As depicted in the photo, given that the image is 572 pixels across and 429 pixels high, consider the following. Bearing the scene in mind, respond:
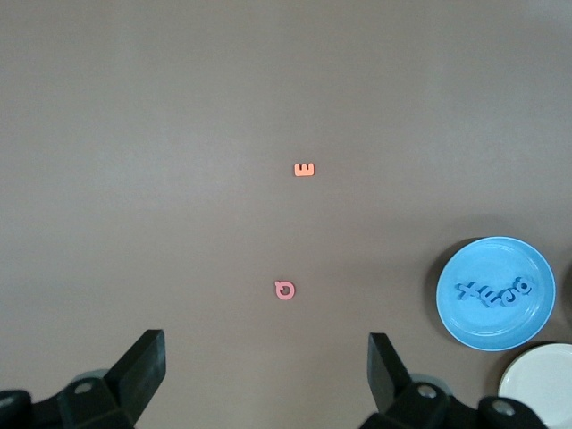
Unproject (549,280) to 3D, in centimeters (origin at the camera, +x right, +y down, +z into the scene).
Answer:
(43.6, 10.4, 57.5)

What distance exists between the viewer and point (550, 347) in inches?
23.31

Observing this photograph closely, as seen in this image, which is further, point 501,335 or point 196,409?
point 196,409

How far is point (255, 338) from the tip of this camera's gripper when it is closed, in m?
0.486

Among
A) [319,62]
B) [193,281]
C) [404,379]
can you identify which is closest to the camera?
[404,379]

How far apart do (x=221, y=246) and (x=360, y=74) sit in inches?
14.82

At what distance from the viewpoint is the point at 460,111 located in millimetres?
578

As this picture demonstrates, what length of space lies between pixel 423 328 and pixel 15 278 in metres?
0.740

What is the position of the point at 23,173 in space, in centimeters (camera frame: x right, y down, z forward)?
(-46.8, -7.9, 60.6)

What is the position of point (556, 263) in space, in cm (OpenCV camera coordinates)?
(46.5, 7.8, 59.7)

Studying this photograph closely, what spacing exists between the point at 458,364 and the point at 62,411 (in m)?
0.671

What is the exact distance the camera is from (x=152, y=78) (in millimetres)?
586

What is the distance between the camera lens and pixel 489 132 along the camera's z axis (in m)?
0.580

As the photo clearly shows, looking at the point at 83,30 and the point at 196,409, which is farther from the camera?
the point at 196,409

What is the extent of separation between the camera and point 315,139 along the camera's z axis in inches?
23.16

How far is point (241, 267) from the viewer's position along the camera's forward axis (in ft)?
2.006

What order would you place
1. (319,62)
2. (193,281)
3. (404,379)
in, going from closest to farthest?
(404,379) < (319,62) < (193,281)

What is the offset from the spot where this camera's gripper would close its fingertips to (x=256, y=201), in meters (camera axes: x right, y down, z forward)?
(-0.046, -0.091, 0.436)

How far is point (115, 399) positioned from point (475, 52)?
26.56 inches

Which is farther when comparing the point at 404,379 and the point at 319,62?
the point at 319,62

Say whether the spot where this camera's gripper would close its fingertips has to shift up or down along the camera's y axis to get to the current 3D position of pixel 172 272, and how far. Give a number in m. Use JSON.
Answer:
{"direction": "down", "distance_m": 0.034}

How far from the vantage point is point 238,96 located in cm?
58.5

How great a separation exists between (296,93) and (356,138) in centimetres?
12.7

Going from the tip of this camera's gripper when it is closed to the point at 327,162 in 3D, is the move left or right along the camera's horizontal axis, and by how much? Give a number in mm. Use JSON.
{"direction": "right", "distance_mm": 76}

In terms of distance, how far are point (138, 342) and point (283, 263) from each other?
0.478 meters

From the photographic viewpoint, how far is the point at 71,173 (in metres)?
0.604

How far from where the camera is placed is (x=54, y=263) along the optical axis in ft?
2.032
